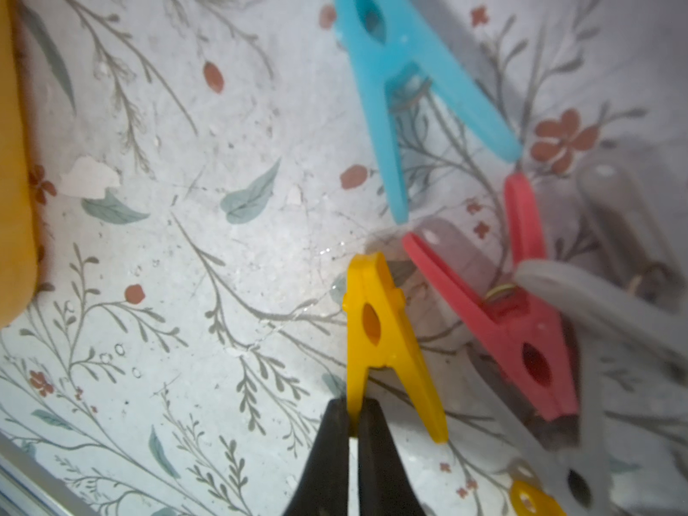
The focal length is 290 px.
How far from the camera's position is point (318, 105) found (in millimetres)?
79

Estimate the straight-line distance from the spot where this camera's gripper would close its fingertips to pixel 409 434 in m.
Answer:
0.02

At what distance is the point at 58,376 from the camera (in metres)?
0.15

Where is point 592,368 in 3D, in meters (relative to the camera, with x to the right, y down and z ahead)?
(0.057, 0.024, 0.065)

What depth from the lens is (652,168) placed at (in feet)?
0.20

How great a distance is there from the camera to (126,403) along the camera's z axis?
5.53 inches

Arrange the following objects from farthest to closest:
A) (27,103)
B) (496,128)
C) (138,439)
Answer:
(138,439)
(27,103)
(496,128)

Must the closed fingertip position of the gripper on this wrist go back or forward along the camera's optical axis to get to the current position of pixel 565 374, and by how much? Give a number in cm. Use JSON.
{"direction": "back", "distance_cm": 2.9}

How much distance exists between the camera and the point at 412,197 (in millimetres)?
78

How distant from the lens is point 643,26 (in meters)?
0.06

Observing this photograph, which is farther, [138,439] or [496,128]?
[138,439]

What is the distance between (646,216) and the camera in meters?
0.06

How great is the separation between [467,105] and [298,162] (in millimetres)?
47

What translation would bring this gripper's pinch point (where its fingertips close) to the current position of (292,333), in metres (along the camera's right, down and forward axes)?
(-0.021, -0.025, 0.006)

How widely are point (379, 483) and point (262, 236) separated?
7.0cm

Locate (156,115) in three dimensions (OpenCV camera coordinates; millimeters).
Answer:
(-60, -43, 94)

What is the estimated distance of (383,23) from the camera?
6.2 centimetres

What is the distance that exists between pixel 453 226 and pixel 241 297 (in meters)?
0.07

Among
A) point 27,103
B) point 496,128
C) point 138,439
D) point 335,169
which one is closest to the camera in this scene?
point 496,128

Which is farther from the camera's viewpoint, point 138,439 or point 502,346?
point 138,439

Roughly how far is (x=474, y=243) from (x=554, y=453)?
0.05 metres

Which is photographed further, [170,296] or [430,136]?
[170,296]

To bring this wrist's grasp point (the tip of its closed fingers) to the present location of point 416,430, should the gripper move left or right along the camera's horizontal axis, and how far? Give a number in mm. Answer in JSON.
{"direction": "right", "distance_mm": 21}

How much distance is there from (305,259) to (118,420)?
0.13 meters

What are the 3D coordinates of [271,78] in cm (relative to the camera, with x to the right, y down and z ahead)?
(-2.0, -4.7, 8.0)

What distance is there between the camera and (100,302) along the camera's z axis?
127 millimetres

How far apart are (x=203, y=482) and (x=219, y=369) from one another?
0.06 metres
